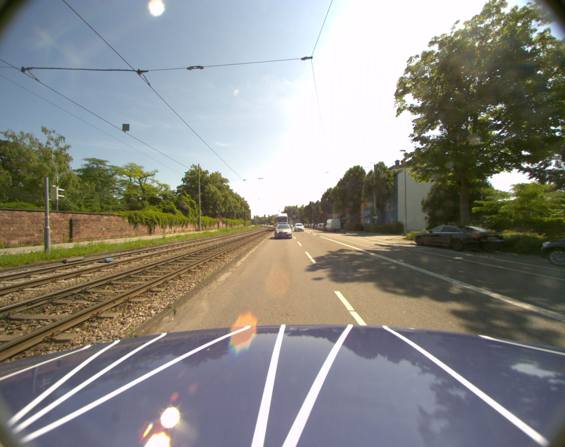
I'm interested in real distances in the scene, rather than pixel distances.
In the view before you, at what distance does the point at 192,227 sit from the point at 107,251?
23.1m

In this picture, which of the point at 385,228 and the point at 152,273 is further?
the point at 385,228

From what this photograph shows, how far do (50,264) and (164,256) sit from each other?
151 inches

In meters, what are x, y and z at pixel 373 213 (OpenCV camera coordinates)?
(14.03, -1.98, 31.10)

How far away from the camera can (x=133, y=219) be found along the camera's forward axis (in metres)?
18.8

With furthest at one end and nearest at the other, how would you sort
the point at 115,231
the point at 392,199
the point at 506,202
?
the point at 392,199 > the point at 115,231 > the point at 506,202

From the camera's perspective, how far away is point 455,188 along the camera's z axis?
61.4ft

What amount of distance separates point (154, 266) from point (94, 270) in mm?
1901

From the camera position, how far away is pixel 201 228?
34.4 m

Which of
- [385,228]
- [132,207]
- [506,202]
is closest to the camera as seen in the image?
[506,202]

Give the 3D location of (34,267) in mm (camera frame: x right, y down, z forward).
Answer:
(-8745, 1462, 6951)

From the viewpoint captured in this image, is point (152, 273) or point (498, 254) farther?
point (498, 254)

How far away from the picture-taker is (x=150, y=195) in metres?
38.6

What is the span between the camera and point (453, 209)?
1876 centimetres

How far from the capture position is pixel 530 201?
1387 centimetres

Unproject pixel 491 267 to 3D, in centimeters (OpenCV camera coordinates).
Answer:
(786, 156, 749)

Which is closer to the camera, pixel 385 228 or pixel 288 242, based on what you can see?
pixel 288 242

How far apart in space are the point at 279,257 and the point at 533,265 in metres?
10.2

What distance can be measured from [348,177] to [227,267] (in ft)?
124

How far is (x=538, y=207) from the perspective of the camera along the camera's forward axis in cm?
1436

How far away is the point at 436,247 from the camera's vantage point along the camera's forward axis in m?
13.3

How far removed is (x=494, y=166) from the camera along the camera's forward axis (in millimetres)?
13500

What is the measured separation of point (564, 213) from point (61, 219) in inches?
1405
